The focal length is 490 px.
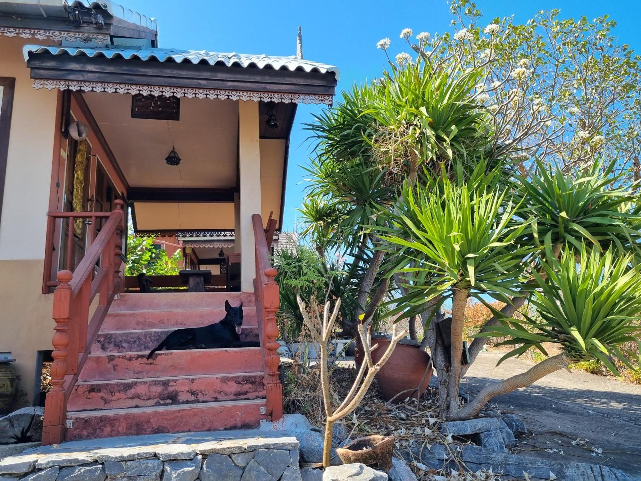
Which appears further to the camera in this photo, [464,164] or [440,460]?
[464,164]

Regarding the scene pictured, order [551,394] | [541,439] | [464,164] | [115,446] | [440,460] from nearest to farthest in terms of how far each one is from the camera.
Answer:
[115,446], [440,460], [541,439], [464,164], [551,394]

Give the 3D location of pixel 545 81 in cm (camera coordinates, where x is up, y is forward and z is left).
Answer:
(329, 1016, -465)

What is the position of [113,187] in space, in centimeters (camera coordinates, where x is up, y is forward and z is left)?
(93, 865, 364)

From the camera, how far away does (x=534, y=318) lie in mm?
4988

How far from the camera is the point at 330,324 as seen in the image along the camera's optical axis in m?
2.85

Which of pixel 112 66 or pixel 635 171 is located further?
pixel 635 171

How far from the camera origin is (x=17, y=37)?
18.3 feet

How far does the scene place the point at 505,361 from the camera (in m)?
11.6

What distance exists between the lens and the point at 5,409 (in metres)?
4.50

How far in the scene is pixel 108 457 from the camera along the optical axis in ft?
10.0

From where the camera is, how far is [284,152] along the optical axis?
7961 mm

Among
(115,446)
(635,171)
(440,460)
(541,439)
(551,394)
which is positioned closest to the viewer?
(115,446)

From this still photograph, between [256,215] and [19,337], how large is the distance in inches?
106

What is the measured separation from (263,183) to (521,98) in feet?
15.2

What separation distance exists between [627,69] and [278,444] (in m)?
10.4

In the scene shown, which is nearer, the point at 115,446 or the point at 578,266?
the point at 115,446

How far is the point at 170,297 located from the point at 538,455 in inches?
157

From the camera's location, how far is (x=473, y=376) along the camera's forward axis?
845 centimetres

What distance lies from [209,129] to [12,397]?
4418 millimetres

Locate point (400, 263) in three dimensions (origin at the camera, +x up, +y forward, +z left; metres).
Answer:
(-0.22, 4.68, -0.76)

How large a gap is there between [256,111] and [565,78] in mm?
7216

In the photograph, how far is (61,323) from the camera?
12.2 ft
